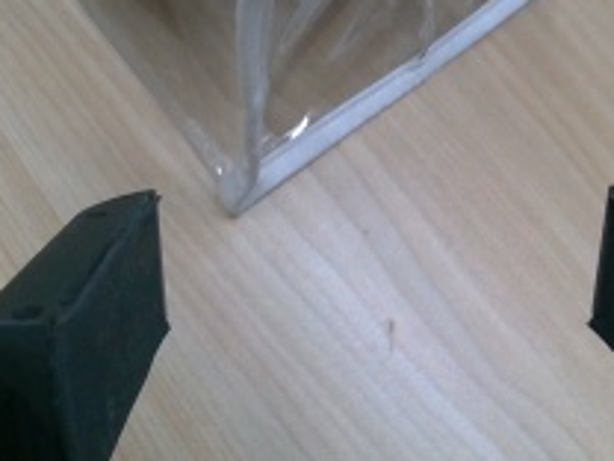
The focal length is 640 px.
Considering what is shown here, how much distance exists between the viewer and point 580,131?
0.869 feet

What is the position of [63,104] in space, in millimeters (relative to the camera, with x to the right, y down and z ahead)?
(-77, -40, 205)

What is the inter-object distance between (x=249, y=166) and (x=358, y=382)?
0.246 feet

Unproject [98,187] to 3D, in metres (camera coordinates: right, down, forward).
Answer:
(-0.064, -0.013, 0.199)

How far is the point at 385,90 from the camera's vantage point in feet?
0.784

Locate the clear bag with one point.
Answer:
(355, 19)

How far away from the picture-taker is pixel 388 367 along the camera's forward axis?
0.681 ft

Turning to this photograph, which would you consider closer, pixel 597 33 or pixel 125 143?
pixel 125 143

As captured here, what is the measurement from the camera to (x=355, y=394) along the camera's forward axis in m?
0.202

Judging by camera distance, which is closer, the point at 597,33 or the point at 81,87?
the point at 81,87

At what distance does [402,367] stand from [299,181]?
0.070 metres

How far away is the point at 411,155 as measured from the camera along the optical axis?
237 mm

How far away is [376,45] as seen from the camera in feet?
0.805

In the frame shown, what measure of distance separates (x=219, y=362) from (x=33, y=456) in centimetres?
12.6

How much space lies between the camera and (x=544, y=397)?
0.221 meters

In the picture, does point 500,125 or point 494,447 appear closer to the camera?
point 494,447

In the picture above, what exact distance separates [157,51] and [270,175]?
0.197ft

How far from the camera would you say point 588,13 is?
0.959 ft
